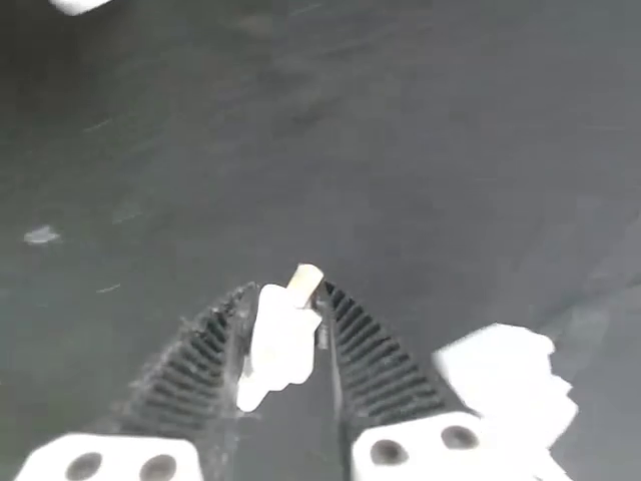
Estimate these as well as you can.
Q1. The spot at pixel (x=609, y=242) or the spot at pixel (x=333, y=38): which one is farther away from the camera?
A1. The spot at pixel (x=609, y=242), it's more distant.

Q2. How much more distant from the viewpoint is the spot at pixel (x=504, y=208) than the spot at pixel (x=349, y=188)? Answer in m. A rough figure will do.
A2. 0.04 meters farther.

Q3. From the spot at pixel (x=622, y=436), how far is the spot at pixel (x=609, y=242)? Answer in m. A rough figure will do.
A3. 0.20 meters

Q4. Tell me the distance from the camera to the spot at pixel (x=622, y=436). Answer in m. A rough figure will do.
A4. Roughly 0.38 meters.

Q5. Depth estimate for the spot at pixel (x=279, y=189), please. Answer in m. A rough figure will do.
A5. Its depth is about 0.21 meters.

Q6. Could you tell me how far apart the spot at pixel (x=254, y=99) and the spot at pixel (x=504, y=208) really are? Answer in m. A rough figure will do.
A6. About 0.15 meters.

Q7. What's the distance from my viewpoint to the spot at pixel (x=254, y=99)? Answer in m. A rough figure will do.
A7. The camera is 0.19 meters from the spot at pixel (x=254, y=99).

